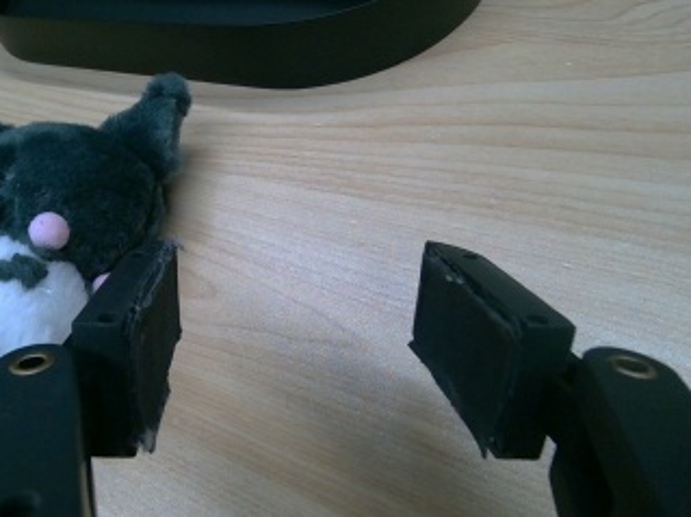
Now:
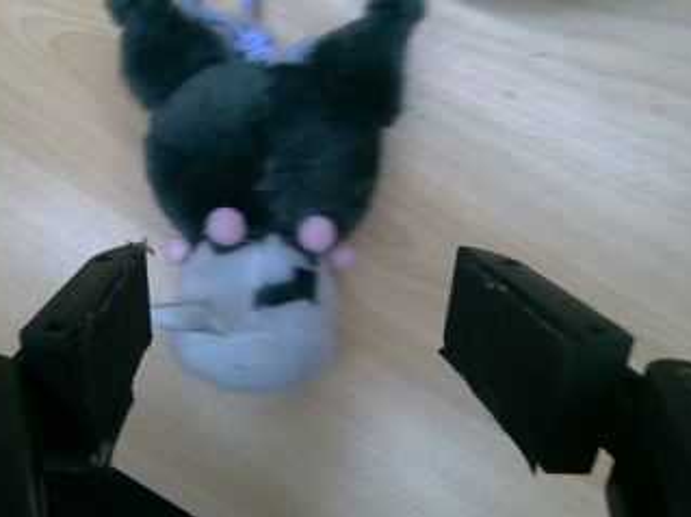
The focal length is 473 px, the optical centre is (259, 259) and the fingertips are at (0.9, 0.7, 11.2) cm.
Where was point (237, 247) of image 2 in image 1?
out of view
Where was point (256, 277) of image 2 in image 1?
out of view
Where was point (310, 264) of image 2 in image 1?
[41, 258]
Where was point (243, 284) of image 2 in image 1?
out of view
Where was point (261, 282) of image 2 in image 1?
out of view
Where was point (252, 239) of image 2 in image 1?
out of view
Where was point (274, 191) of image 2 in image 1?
[9, 196]
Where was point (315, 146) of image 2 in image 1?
[57, 160]
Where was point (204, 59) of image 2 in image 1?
out of view
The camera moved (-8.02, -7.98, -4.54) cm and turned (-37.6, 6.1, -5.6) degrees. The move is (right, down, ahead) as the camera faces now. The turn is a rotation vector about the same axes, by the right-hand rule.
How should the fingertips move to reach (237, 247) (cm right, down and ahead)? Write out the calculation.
Match in image 1: out of view, so can't triangulate
Estimated depth ≈ 12.9 cm
Right of the camera = (x − centre x) × depth / focal length = (237 − 259) × 12.9 / 473 = -0.6 cm
Down from the camera = (y − centre y) × depth / focal length = (247 − 259) × 12.9 / 473 = -0.3 cm
Offset = (right, down, depth) − fingertips = (-0.6, -0.3, 12.9) − (0.9, 0.7, 11.2) = (-1.5, -1.0, 1.7) cm
Is that point where the fingertips would close? no
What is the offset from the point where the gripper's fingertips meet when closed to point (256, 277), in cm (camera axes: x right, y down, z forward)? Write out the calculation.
Match in image 1: out of view, so can't triangulate
Estimated depth ≈ 12.7 cm
Right of the camera = (x − centre x) × depth / focal length = (256 − 259) × 12.7 / 473 = -0.1 cm
Down from the camera = (y − centre y) × depth / focal length = (277 − 259) × 12.7 / 473 = 0.5 cm
Offset = (right, down, depth) − fingertips = (-0.1, 0.5, 12.7) − (0.9, 0.7, 11.2) = (-1.0, -0.2, 1.5) cm
Is that point where the fingertips would close? maybe
